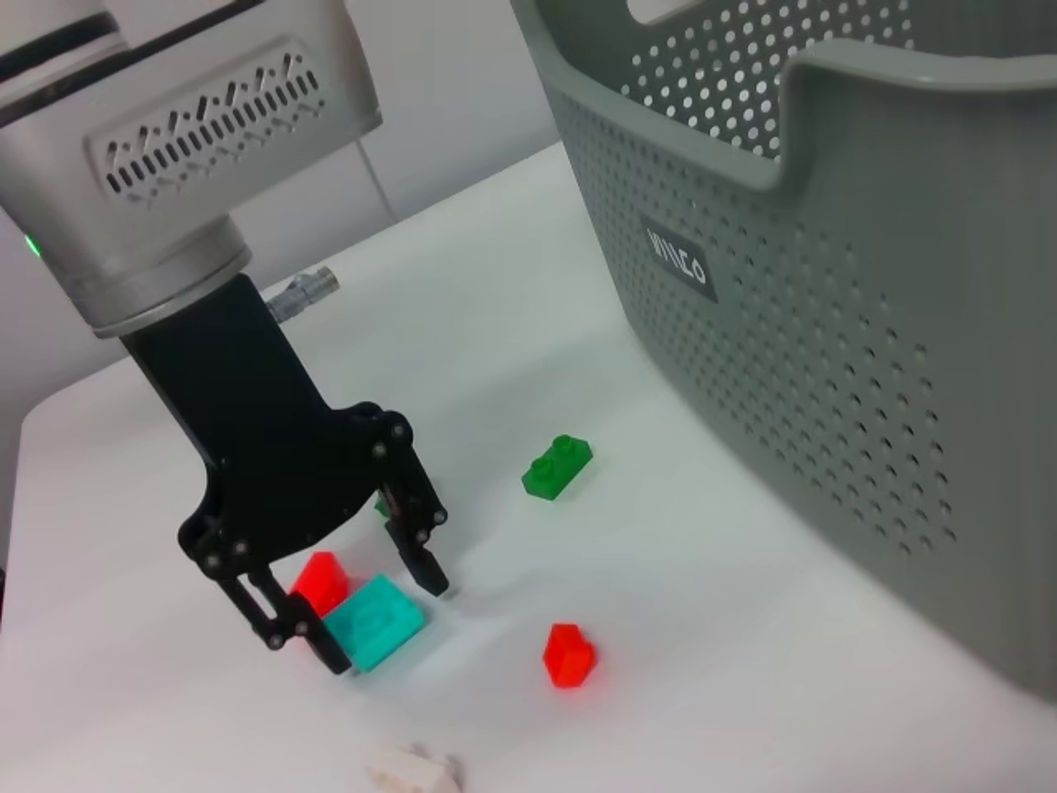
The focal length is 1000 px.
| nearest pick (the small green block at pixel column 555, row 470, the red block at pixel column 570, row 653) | The red block |
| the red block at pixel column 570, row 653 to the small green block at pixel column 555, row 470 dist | 110 millimetres |
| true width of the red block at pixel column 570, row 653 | 19 millimetres |
